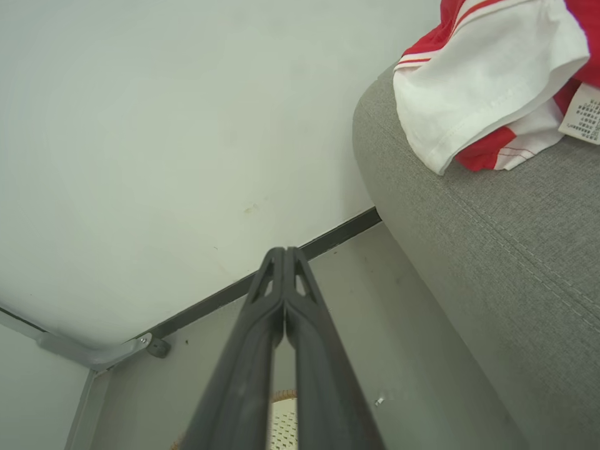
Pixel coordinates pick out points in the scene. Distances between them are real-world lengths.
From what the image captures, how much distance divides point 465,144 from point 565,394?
16.6 centimetres

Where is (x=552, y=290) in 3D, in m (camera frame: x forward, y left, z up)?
(0.176, -0.150, -0.039)

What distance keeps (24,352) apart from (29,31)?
2.278ft

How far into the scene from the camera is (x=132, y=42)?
45.4 cm

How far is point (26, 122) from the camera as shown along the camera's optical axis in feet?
1.614

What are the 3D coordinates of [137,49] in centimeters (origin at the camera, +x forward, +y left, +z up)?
(46.0, 23.9, 25.7)

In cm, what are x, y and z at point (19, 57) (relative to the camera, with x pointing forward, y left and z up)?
(44.0, 40.7, 24.5)

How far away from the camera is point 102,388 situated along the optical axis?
81.1cm

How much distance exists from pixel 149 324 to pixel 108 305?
0.119 m

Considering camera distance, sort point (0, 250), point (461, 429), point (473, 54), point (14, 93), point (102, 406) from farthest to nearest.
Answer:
point (102, 406) → point (0, 250) → point (14, 93) → point (461, 429) → point (473, 54)

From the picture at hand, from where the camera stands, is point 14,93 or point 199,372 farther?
point 199,372

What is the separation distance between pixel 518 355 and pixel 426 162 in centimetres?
15.7

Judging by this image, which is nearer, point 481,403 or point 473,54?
point 473,54

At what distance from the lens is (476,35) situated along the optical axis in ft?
0.645

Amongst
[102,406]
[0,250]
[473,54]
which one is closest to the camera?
[473,54]

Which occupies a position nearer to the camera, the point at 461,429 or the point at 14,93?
the point at 461,429

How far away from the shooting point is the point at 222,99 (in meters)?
0.517

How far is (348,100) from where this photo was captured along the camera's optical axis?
54.6 centimetres

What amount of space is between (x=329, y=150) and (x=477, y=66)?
0.400 meters

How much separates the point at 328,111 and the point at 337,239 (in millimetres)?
294

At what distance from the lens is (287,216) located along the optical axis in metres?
0.676

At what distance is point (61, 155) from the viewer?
0.532m

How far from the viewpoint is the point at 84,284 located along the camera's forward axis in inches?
27.67
